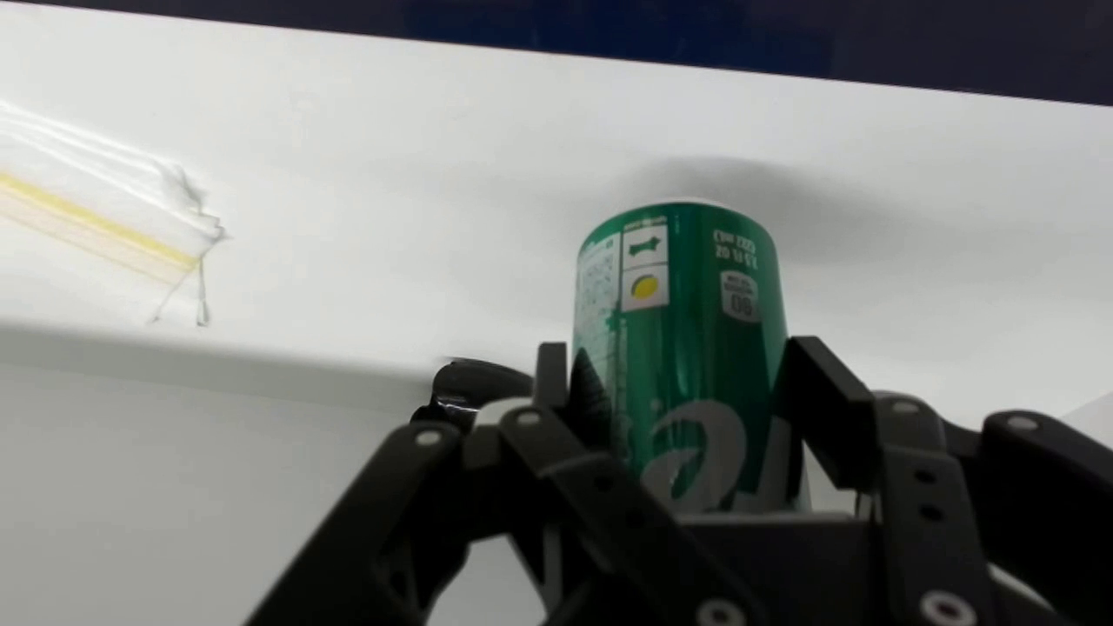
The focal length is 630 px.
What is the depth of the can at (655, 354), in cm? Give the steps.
Real size ≈ 4.9 cm
Edge pixels: (573, 351), (780, 361)
Size in the image = √((780 - 573)² + (361 - 351)²) = 207 px
Distance = focal length · real size / size in the image = 630 · 4.9 / 207 = 14.9 cm
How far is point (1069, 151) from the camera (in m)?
0.185
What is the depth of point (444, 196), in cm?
24.0
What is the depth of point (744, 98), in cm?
18.4
